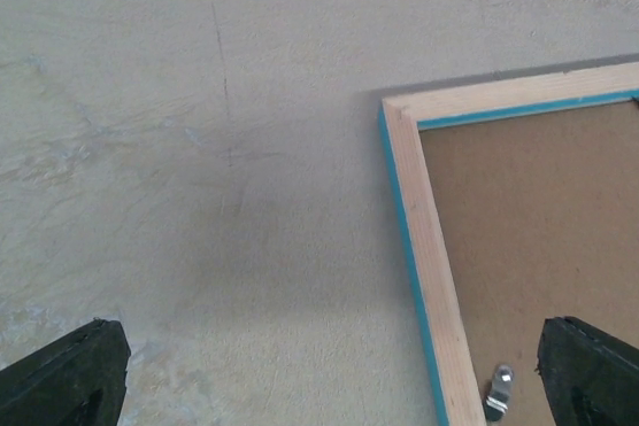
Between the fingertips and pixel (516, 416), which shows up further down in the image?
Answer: pixel (516, 416)
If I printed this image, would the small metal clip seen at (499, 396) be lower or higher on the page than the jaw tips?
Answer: lower
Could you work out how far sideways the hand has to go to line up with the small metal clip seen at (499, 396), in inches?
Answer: right by 2.8 in
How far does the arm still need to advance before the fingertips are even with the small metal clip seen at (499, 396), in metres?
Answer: 0.058 m
